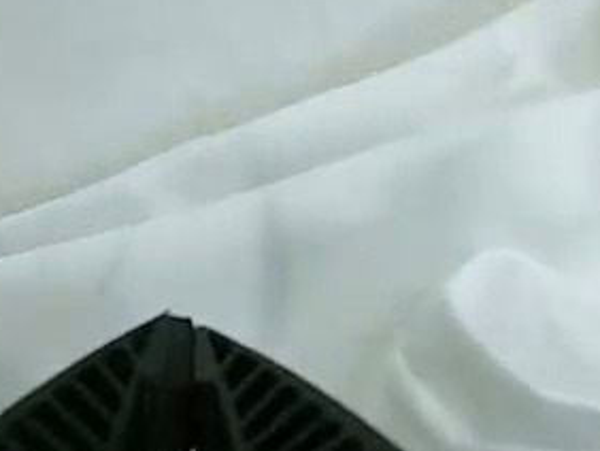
Q1. I want to know how far the point at <130, 24> is from the camera. Report lengths in cm. Round it. Format: JSON
A1. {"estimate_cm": 16}

Q2. Guess how far the point at <32, 147> is from the lens. Report lengths in cm. Round it. Format: JSON
A2. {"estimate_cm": 17}

Q3. Tell me the distance between the point at <32, 147> and the point at <250, 269>. Report lengths in cm. Round it. Format: JSON
A3. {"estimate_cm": 4}

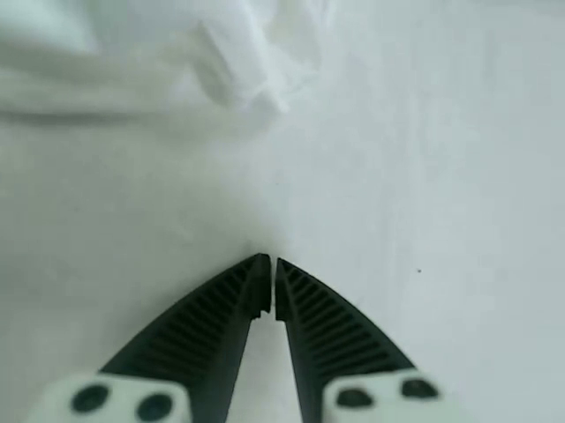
Q4. I want to know how far the point at <24, 248> is from the camera. Report lengths in cm. Round it. Format: JSON
A4. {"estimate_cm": 12}

Q5. Guess how far the point at <414, 384> is from the lens. Report lengths in cm. Round it. Format: JSON
A5. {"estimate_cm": 8}

Q6. Tell me the distance between the point at <237, 189> and the point at <414, 384>. Report lengths in cm. Round it. Format: JSON
A6. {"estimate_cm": 7}

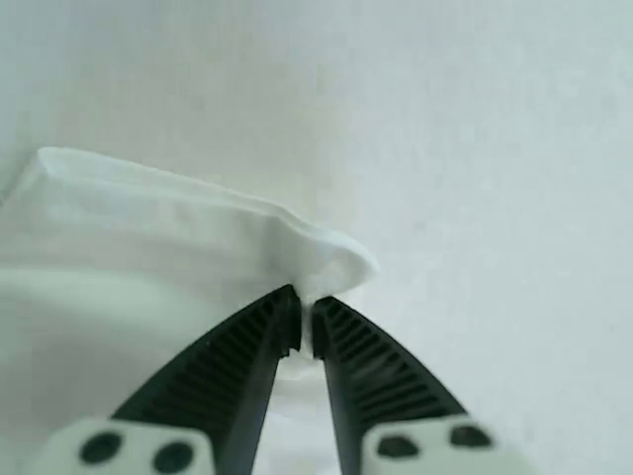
Q7. I want to know how far the point at <121, 63> is from the camera. Report lengths in cm. Round it. Format: JSON
A7. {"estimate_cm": 13}

Q8. Guess how far the point at <485, 115> is from the lens. Report lengths in cm. Round it. Format: JSON
A8. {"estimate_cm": 14}

Q9. Tell me the distance between the point at <594, 21> and the point at <485, 115>. Report lengths in cm. Round it. Format: JSON
A9. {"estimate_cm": 4}

